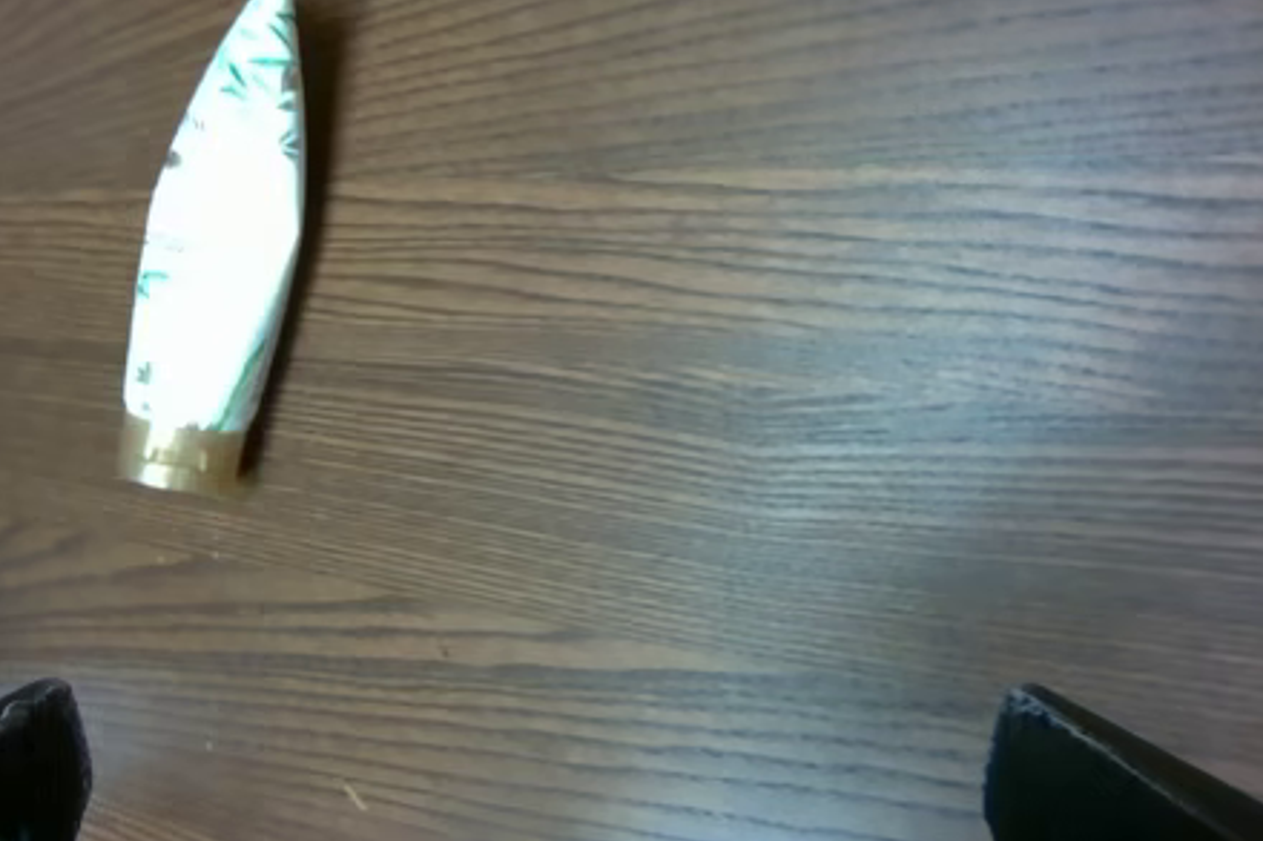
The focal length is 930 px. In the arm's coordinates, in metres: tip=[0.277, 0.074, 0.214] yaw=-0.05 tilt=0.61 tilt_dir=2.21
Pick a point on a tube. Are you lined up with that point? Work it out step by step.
Tube: pixel (216, 236)
Spot straight below the gripper: (815, 522)
Gap right in the image ≈ -0.220 m
Gap up in the image ≈ 0.103 m
Image right, in the arm's axes = (cos(yaw), sin(yaw)) = (cos(-0.05), sin(-0.05)) = (0.999, -0.050)
Image up, in the arm's axes = (-sin(yaw), cos(yaw)) = (0.050, 0.999)
Move = gap right × image right + gap up × image up = -0.220 × (0.999, -0.050) + 0.103 × (0.050, 0.999) = (-0.215, 0.114) m
New position = tip + move = (0.277, 0.074) + (-0.215, 0.114) = (0.062, 0.188) m
Distance to move = √((-0.215)² + 0.114²) = 0.243 m
Lined up (within 0.02 m)? 0.243 ≥ 0.02, so no
